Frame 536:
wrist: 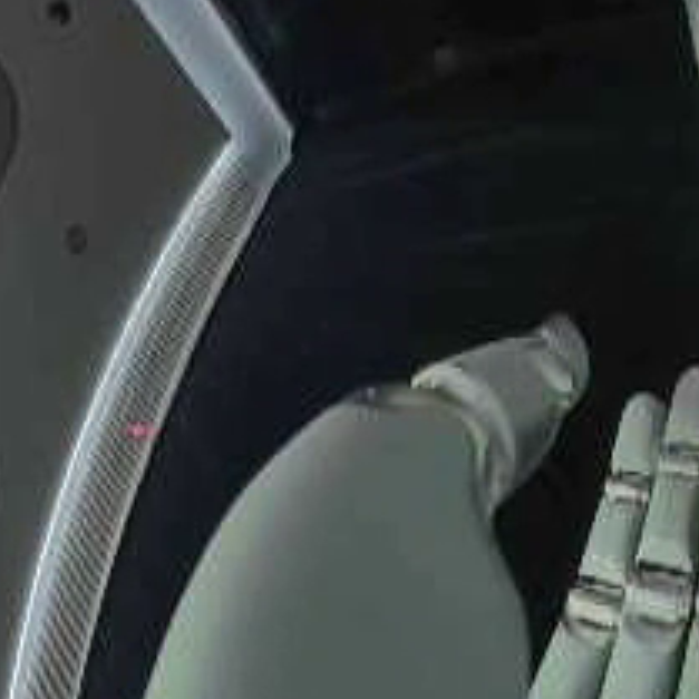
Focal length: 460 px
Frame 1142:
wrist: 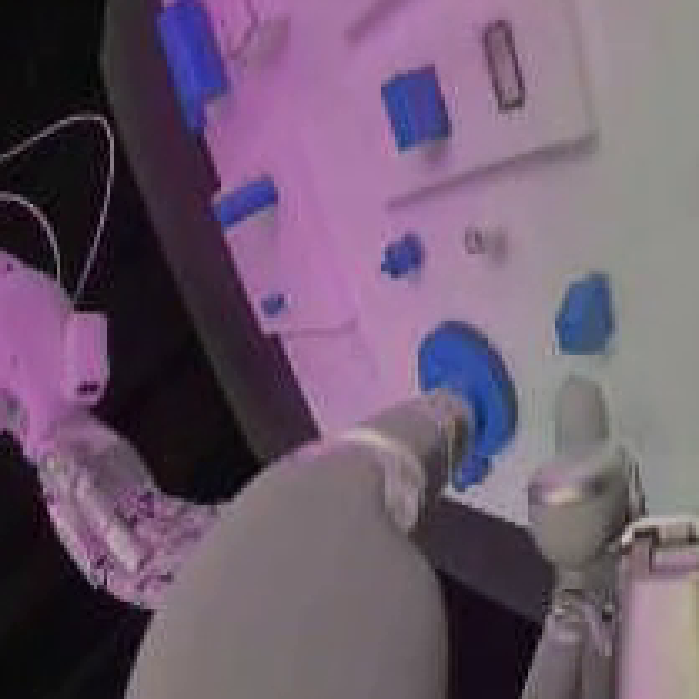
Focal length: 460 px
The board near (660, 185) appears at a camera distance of 0.12 m.
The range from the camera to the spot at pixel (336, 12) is 0.20 m.
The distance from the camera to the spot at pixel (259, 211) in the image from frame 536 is 1.63 m.
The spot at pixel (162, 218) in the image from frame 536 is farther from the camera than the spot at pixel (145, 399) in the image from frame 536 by 0.22 m.
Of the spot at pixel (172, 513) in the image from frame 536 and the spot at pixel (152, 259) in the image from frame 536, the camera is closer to the spot at pixel (172, 513) in the image from frame 536.
